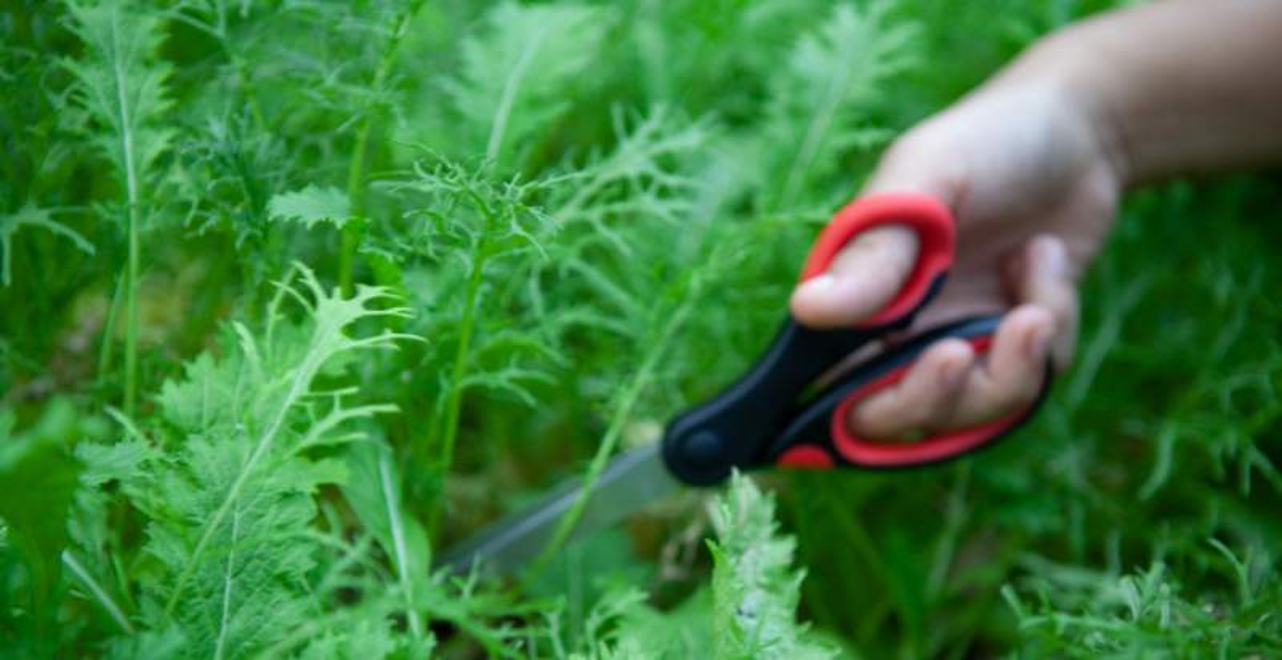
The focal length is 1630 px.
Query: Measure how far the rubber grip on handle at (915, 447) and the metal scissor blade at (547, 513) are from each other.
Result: roughly 4.7 inches
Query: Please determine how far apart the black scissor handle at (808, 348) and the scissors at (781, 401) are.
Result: roughly 0.7 inches
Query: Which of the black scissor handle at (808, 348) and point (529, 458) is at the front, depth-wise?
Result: the black scissor handle at (808, 348)
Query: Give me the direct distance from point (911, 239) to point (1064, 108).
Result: roughly 4.6 inches
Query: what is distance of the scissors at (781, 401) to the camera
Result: roughly 19.7 inches
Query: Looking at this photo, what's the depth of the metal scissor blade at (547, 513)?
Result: roughly 20.2 inches
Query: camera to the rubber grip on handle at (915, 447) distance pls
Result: roughly 20.6 inches
